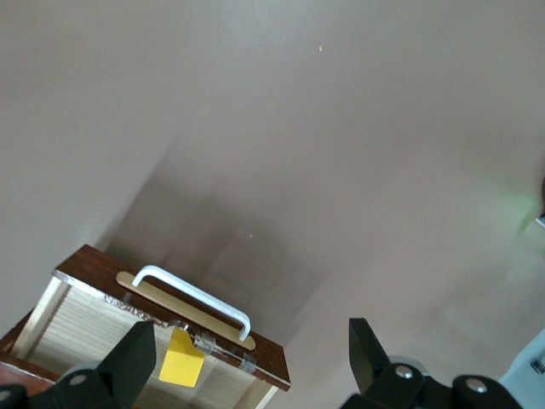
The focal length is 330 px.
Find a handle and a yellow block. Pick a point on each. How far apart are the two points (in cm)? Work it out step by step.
Handle: pixel (156, 272), depth ≈ 40.8 cm
Yellow block: pixel (184, 360), depth ≈ 42.3 cm
Gap in the image plane ≈ 12.1 cm
Depth gap = 42.3 - 40.8 = 1.5 cm
Distance = √(gap in the image plane² + depth gap²) = √(12.1² + 1.5²) = 12.2 cm
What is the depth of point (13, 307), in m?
0.565
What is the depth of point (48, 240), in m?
0.535
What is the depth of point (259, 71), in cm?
48.5
